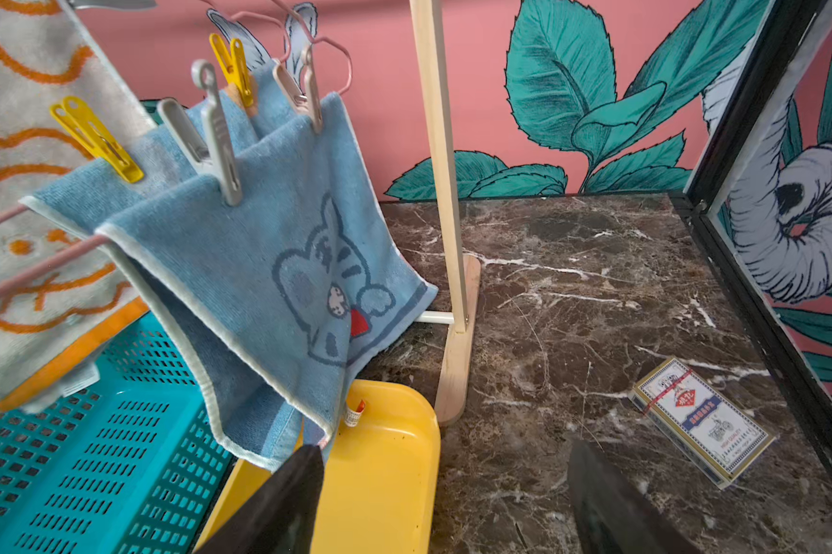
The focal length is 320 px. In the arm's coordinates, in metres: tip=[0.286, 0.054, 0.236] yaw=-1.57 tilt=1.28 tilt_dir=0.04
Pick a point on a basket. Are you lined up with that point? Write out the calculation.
Basket: pixel (106, 471)
Where the gripper would land if lowered straight down: below the picture
Offset right in the picture ≈ -0.368 m
Offset up in the picture ≈ 0.071 m
Picture right, in the arm's axes = (cos(yaw), sin(yaw)) = (cos(-1.57), sin(-1.57)) = (0.001, -1.000)
Picture up, in the arm's axes = (-sin(yaw), cos(yaw)) = (1.000, 0.001)
Move = offset right × picture right + offset up × picture up = -0.368 × (0.001, -1.000) + 0.071 × (1.000, 0.001) = (0.071, 0.368) m
New position = tip + move = (0.286, 0.054) + (0.071, 0.368) = (0.357, 0.422) m
Distance to move = √(0.071² + 0.368²) = 0.375 m
Lined up (within 0.02 m)? 0.375 ≥ 0.02, so no
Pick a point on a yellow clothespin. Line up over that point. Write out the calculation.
Yellow clothespin: pixel (74, 114)
Where the gripper would land if lowered straight down: below the picture
Offset right in the picture ≈ -0.234 m
Offset up in the picture ≈ 0.180 m
Picture right, in the arm's axes = (cos(yaw), sin(yaw)) = (cos(-1.57), sin(-1.57)) = (0.001, -1.000)
Picture up, in the arm's axes = (-sin(yaw), cos(yaw)) = (1.000, 0.001)
Move = offset right × picture right + offset up × picture up = -0.234 × (0.001, -1.000) + 0.180 × (1.000, 0.001) = (0.180, 0.234) m
New position = tip + move = (0.286, 0.054) + (0.180, 0.234) = (0.466, 0.288) m
Distance to move = √(0.180² + 0.234²) = 0.295 m
Lined up before the move (within 0.02 m)? 0.295 ≥ 0.02, so no
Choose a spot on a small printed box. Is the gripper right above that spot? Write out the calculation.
Small printed box: pixel (719, 438)
Where the gripper would land if lowered straight down: below the picture
Offset right in the picture ≈ 0.210 m
Offset up in the picture ≈ 0.075 m
Picture right, in the arm's axes = (cos(yaw), sin(yaw)) = (cos(-1.57), sin(-1.57)) = (0.001, -1.000)
Picture up, in the arm's axes = (-sin(yaw), cos(yaw)) = (1.000, 0.001)
Move = offset right × picture right + offset up × picture up = 0.210 × (0.001, -1.000) + 0.075 × (1.000, 0.001) = (0.075, -0.210) m
New position = tip + move = (0.286, 0.054) + (0.075, -0.210) = (0.361, -0.156) m
Distance to move = √(0.075² + (-0.210)²) = 0.223 m
Lined up (within 0.02 m)? 0.223 ≥ 0.02, so no
